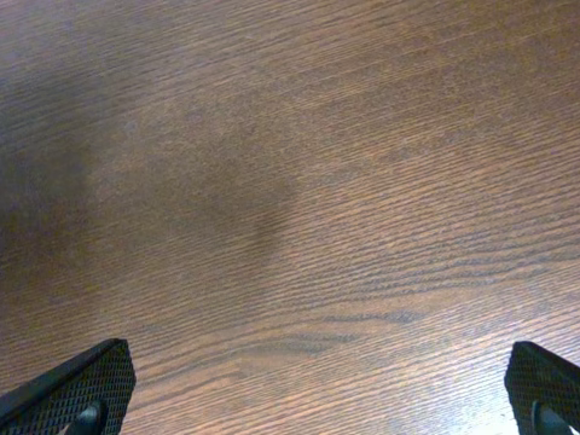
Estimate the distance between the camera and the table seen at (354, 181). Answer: 22.4 centimetres.
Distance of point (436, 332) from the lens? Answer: 20.3 centimetres.
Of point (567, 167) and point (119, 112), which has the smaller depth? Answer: Point (567, 167).
